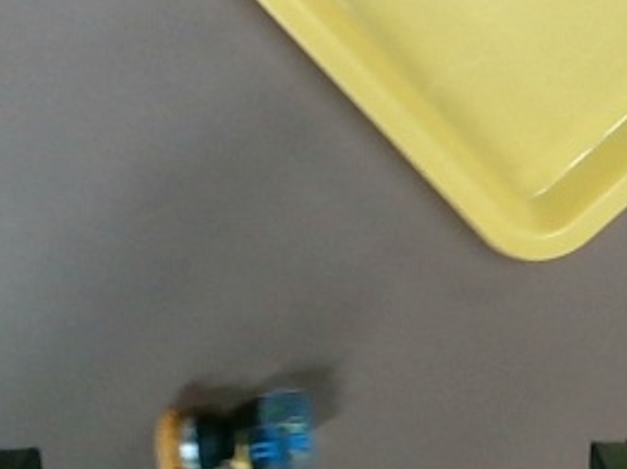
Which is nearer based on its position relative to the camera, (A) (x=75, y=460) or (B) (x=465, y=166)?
(B) (x=465, y=166)

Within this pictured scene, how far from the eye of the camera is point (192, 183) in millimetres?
482

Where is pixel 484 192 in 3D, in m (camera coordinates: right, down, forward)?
(0.087, -0.021, 0.464)

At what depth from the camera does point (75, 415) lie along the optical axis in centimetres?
52.7

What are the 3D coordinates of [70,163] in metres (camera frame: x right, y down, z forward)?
(-0.122, -0.037, 0.478)

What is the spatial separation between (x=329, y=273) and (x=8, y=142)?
177 millimetres

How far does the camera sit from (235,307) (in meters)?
0.506

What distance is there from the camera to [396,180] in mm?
483

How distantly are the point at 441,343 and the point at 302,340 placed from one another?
0.076 meters

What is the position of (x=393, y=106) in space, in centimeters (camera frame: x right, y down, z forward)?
(3.9, -6.3, 44.7)

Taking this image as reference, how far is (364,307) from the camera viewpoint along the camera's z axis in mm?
507

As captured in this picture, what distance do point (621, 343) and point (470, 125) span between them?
0.506 ft

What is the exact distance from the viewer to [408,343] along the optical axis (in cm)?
51.5

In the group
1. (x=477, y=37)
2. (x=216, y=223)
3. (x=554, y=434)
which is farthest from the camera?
(x=554, y=434)

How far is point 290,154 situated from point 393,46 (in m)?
0.076

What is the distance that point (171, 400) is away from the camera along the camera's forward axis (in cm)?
52.5

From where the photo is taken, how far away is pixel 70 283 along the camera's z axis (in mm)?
500

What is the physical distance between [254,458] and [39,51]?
23.3cm

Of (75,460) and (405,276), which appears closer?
(405,276)

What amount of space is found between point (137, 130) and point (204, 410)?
0.525 feet

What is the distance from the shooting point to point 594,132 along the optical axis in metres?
0.476

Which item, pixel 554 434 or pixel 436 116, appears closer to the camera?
pixel 436 116

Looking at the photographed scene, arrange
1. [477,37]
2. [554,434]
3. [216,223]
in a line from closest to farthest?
[477,37] < [216,223] < [554,434]
